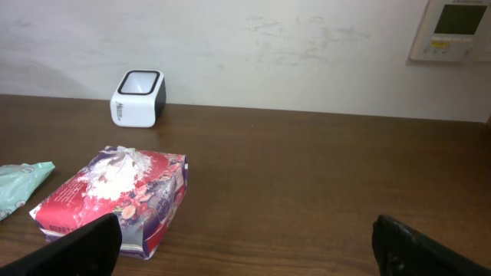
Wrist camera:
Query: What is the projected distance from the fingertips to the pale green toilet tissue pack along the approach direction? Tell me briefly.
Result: Estimated 20.2 cm.
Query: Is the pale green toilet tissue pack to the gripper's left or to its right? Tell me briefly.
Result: Left, that's it.
